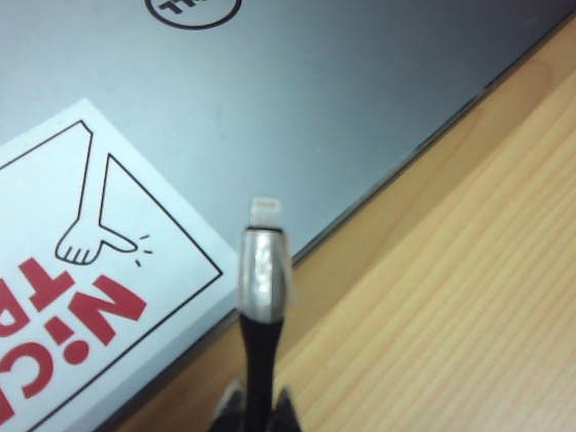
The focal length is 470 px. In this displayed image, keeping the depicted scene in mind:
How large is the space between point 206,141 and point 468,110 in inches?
4.07

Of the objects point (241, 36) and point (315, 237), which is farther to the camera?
point (241, 36)

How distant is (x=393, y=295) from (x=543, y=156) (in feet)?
0.306

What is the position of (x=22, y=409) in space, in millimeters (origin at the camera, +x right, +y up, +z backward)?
(-68, -49, -122)

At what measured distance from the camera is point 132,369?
12.8 cm

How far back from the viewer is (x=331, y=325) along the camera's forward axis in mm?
156

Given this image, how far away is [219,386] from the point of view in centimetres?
14.5

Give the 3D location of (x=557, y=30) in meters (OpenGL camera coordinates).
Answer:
(0.125, 0.086, -0.213)

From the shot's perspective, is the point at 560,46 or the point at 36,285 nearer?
the point at 36,285

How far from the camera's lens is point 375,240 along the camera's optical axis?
172 millimetres

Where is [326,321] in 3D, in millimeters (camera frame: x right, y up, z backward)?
(13, -35, -157)

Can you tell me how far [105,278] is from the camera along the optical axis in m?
0.139

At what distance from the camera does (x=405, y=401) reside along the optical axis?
0.146m

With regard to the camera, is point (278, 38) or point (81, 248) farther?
point (278, 38)

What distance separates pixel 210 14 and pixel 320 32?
0.046 meters

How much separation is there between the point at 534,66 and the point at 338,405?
17.9 centimetres

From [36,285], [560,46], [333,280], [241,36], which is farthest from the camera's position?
[560,46]

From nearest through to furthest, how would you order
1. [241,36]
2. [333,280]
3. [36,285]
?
[36,285]
[333,280]
[241,36]

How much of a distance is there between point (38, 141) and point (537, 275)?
18.0 cm

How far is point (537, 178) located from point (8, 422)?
196 mm

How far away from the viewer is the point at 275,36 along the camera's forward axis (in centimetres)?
19.1

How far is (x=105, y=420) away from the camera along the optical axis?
122mm

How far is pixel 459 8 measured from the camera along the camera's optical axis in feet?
0.674
